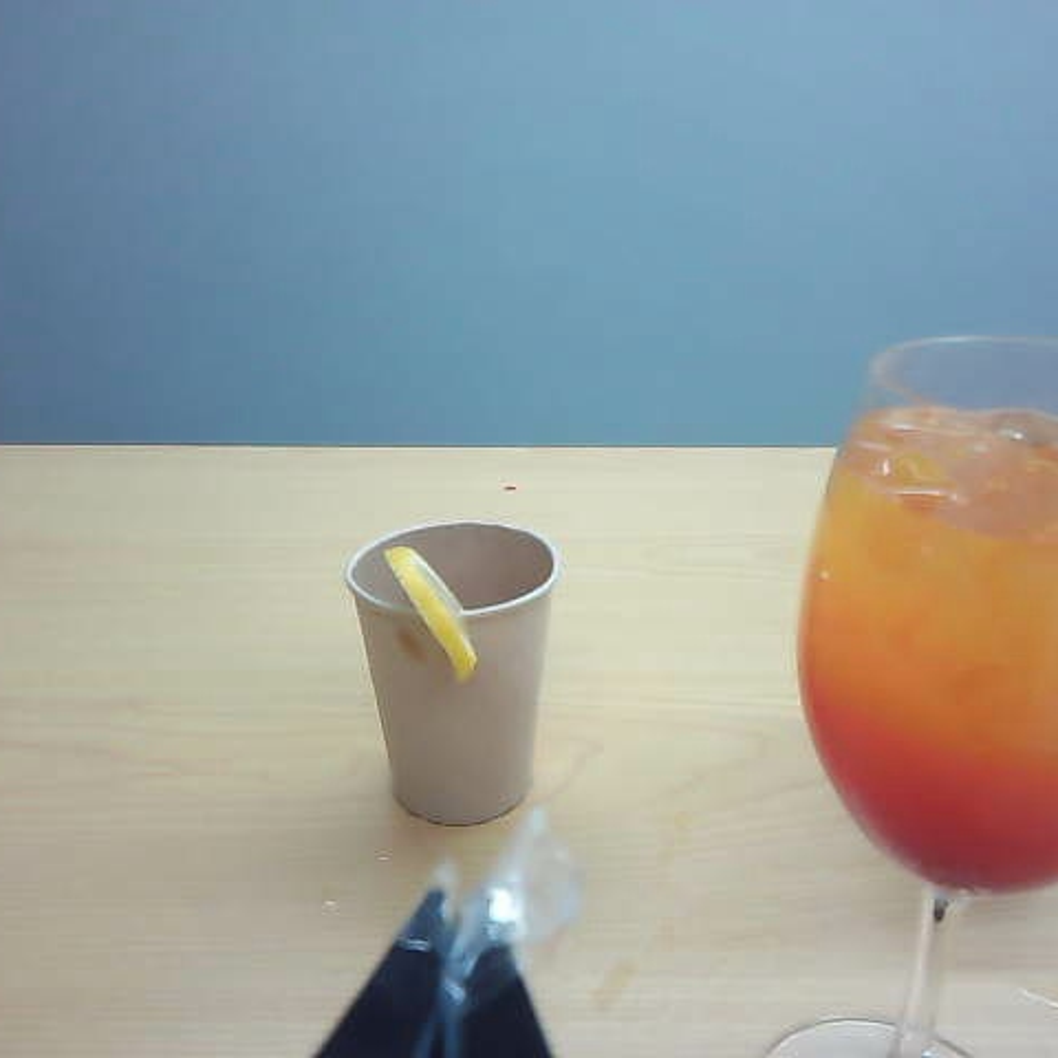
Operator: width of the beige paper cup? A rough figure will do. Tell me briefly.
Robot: 6 centimeters, roughly.
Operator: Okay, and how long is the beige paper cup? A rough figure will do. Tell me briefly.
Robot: About 11 centimeters, I think.
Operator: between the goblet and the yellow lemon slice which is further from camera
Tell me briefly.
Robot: The yellow lemon slice lies farther out.
